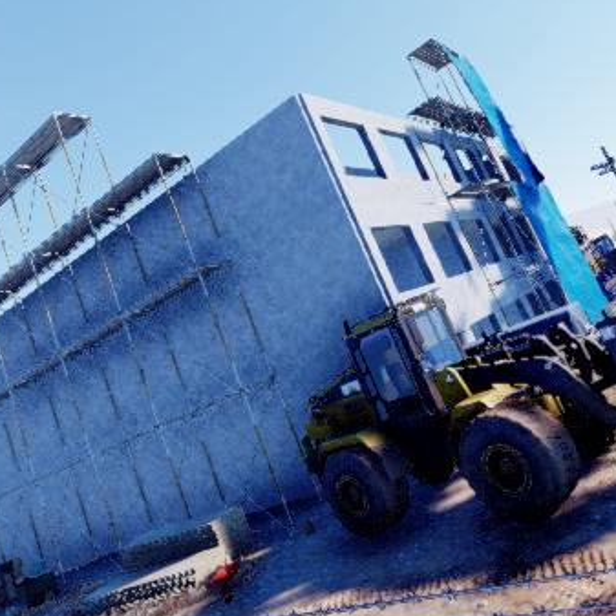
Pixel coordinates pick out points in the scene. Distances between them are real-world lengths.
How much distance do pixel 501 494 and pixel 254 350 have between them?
1095 centimetres

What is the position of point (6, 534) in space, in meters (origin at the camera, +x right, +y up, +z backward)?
(-14.55, -10.68, -30.80)

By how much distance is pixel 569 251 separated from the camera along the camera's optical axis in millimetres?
29632

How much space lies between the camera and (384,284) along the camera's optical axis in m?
17.1

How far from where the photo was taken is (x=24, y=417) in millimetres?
28672

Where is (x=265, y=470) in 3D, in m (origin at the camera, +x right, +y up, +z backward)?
(-1.37, -5.27, -20.64)

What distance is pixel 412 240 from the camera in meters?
20.1

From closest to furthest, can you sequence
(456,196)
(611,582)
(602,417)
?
(611,582) → (602,417) → (456,196)

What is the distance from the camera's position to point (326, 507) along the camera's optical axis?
17601mm

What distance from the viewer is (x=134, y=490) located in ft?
81.2

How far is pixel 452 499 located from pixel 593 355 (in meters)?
4.72

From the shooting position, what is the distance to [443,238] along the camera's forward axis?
3286cm

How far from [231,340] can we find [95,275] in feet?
24.7

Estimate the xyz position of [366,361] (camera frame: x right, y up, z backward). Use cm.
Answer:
(139, -116, -1403)

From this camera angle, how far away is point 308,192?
58.9 feet

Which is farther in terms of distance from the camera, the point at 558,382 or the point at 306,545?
the point at 306,545

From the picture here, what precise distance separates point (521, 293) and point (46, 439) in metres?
22.5

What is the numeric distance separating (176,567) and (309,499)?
473 cm

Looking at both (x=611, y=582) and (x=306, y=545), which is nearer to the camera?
(x=611, y=582)

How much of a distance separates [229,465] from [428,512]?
9625 mm

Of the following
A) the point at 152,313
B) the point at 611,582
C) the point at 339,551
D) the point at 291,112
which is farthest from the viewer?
the point at 152,313

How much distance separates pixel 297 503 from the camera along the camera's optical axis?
1972 cm
